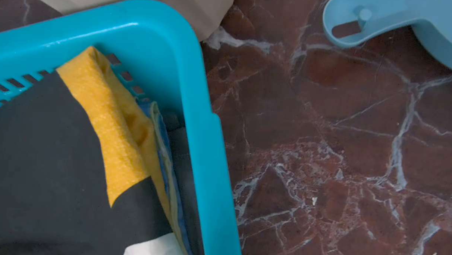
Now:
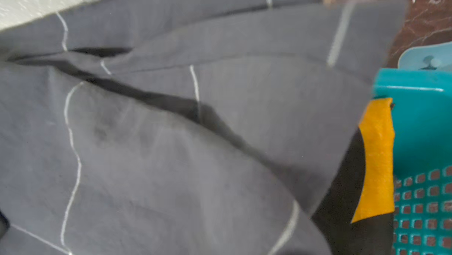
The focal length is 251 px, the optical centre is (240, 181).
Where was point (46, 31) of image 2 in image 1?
out of view
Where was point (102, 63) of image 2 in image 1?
out of view
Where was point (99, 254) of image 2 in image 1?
out of view
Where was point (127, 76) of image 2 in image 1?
out of view
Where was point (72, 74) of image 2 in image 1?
out of view
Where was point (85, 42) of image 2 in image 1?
out of view
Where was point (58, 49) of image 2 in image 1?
out of view
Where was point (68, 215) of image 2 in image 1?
out of view
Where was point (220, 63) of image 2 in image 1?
out of view
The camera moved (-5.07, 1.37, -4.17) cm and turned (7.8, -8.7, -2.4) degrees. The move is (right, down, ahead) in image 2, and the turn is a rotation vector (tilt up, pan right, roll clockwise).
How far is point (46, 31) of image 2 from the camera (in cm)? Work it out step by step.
Same point in image 1: out of view, so can't triangulate
Depth ≈ 11.0 cm
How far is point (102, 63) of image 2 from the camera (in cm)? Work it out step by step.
Same point in image 1: out of view, so can't triangulate
Depth ≈ 10.1 cm
